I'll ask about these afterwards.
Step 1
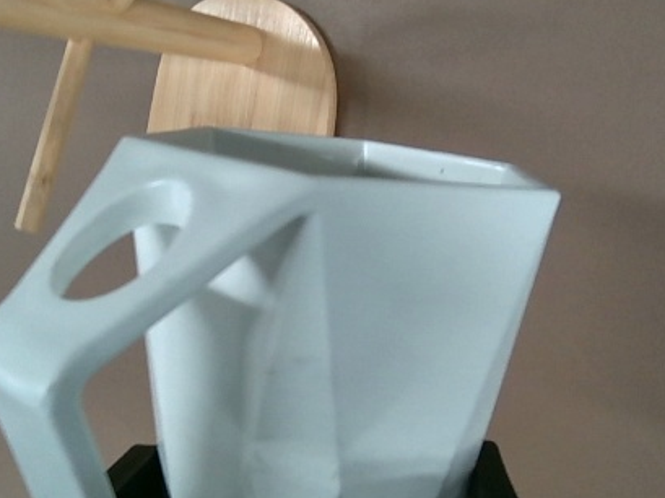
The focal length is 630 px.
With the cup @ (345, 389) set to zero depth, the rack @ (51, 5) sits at 5.4 in.
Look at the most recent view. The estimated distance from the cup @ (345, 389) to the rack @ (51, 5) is 8.3 in.
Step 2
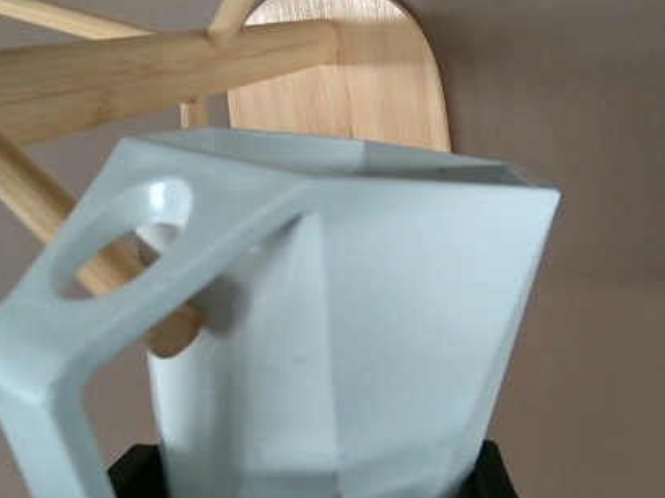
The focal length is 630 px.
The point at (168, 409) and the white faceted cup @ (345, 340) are 1.6 in apart.
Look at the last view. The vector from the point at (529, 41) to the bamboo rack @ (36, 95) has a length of 9.9 in.
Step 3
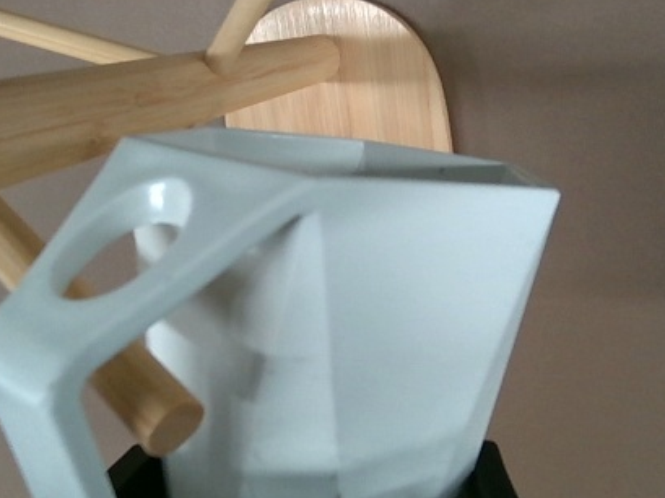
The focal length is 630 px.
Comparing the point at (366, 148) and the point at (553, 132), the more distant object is the point at (553, 132).
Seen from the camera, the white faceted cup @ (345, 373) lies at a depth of 4.1 in.
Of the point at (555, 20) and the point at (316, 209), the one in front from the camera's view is the point at (316, 209).
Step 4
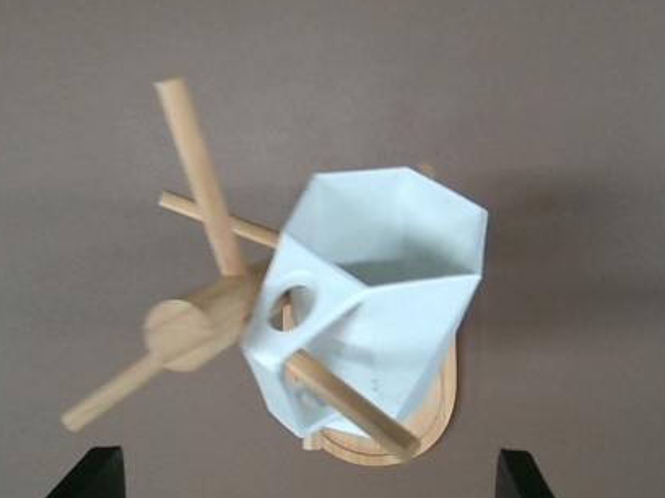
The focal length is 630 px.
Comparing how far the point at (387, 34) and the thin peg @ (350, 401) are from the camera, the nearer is the thin peg @ (350, 401).
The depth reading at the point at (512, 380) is 18.5 in.
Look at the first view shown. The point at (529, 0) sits 13.3 in from the camera.
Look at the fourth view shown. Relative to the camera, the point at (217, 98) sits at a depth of 19.8 in.
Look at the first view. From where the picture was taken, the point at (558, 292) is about 14.2 in away.
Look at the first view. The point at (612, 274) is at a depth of 13.7 in.
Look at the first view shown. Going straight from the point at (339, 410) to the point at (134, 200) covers 1.9 in.
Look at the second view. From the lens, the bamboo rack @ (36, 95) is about 6.2 in away.
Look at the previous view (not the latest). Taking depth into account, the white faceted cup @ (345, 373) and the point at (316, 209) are 1.2 in apart.
